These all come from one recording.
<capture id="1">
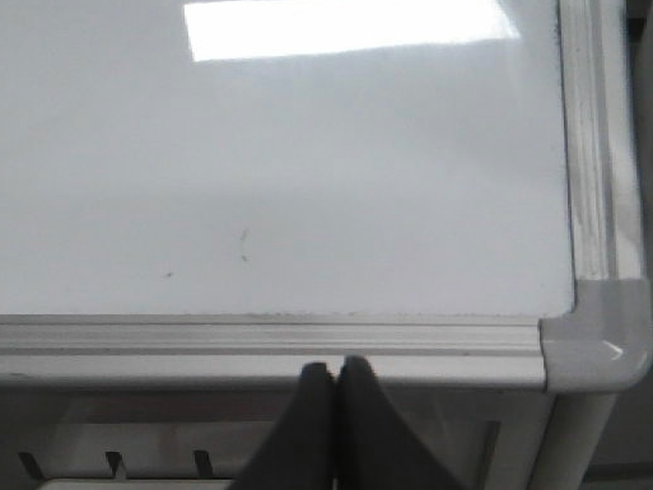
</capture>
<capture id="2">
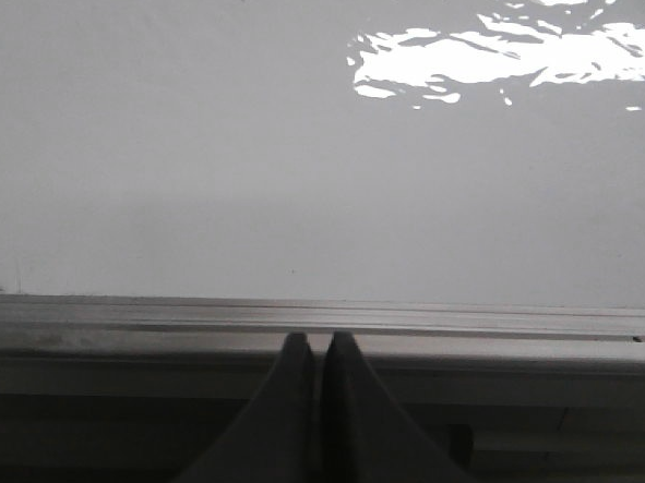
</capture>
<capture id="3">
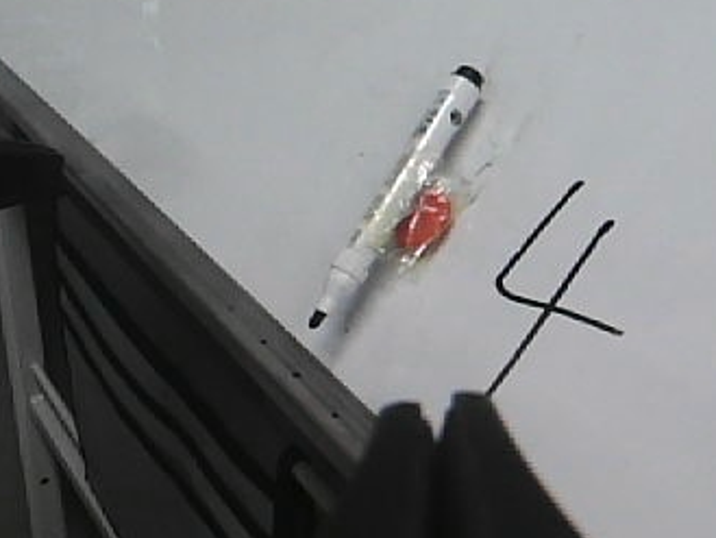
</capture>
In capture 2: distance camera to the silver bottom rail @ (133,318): 0.175m
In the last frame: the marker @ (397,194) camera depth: 0.472m
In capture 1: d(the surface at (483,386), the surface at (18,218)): 0.148m
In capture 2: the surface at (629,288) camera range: 0.181m
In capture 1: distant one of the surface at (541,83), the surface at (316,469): The surface at (541,83)
